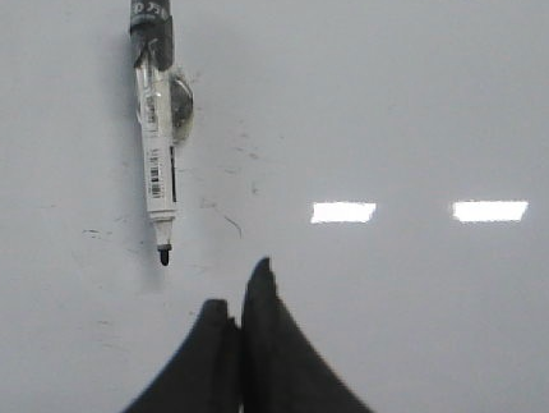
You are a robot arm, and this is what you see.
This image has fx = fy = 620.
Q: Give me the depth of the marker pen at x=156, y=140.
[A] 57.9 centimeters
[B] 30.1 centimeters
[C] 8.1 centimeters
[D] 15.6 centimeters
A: B
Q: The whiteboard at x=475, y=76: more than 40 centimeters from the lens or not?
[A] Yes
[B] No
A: B
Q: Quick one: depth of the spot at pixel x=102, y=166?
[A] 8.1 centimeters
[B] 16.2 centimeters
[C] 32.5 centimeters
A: C
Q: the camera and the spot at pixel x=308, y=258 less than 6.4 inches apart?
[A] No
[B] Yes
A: A
